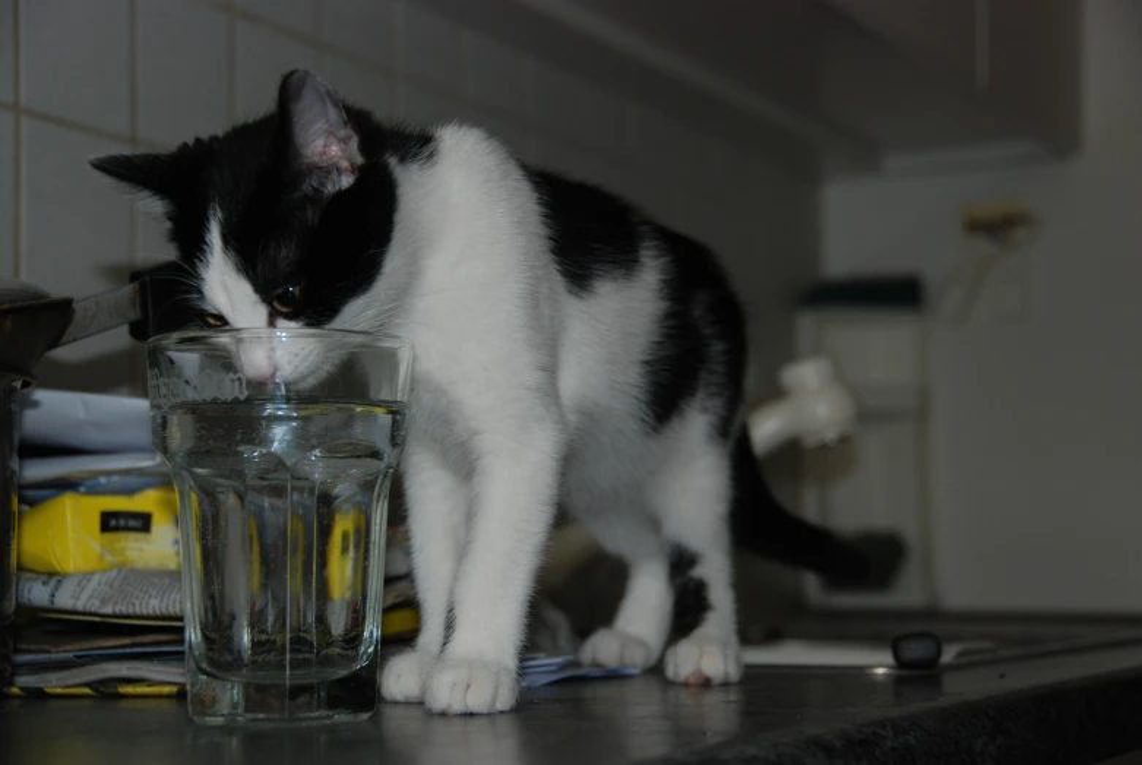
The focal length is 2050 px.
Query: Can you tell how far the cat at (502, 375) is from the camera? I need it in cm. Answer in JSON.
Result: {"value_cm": 78.8}
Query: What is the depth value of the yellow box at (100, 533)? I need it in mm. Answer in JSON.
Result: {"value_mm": 816}
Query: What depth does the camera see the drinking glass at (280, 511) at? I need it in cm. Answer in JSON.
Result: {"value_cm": 71.9}
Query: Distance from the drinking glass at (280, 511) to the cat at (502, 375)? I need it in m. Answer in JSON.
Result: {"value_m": 0.113}
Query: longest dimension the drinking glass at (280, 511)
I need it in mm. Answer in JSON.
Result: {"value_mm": 136}
